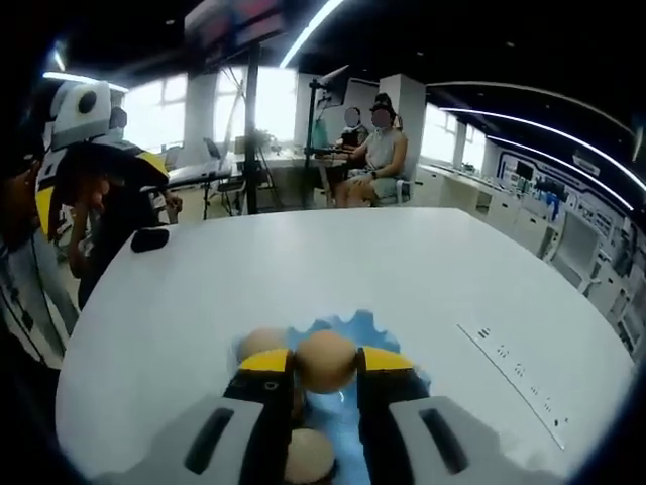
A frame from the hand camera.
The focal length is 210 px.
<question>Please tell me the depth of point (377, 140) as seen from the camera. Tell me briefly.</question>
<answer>5.8 ft.</answer>
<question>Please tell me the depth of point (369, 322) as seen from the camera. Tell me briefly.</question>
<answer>0.7 ft.</answer>
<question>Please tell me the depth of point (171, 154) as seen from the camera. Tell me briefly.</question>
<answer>9.8 ft.</answer>
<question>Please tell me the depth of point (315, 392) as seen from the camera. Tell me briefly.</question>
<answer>0.3 ft.</answer>
